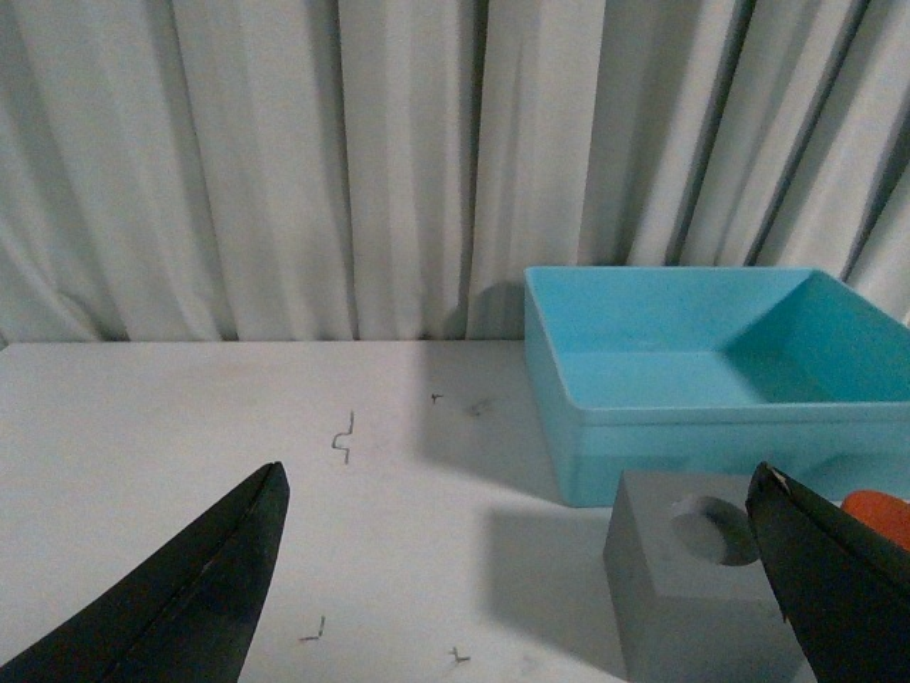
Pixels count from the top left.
claw tip to the square-recess gray cube distance (inches):
10
